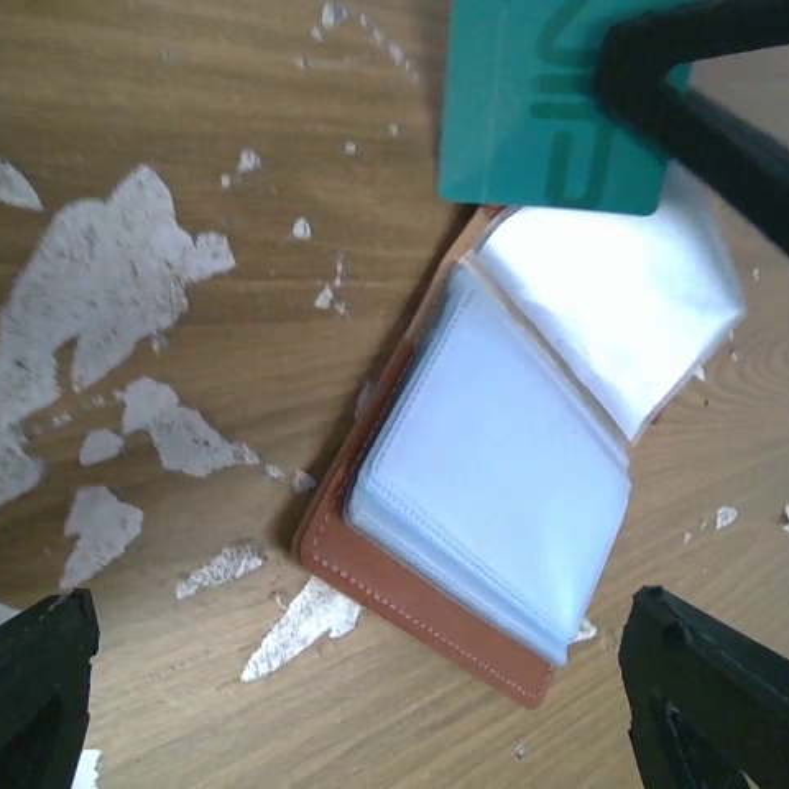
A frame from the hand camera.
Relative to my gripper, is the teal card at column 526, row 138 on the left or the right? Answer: right
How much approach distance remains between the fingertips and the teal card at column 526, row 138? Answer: about 9.6 cm
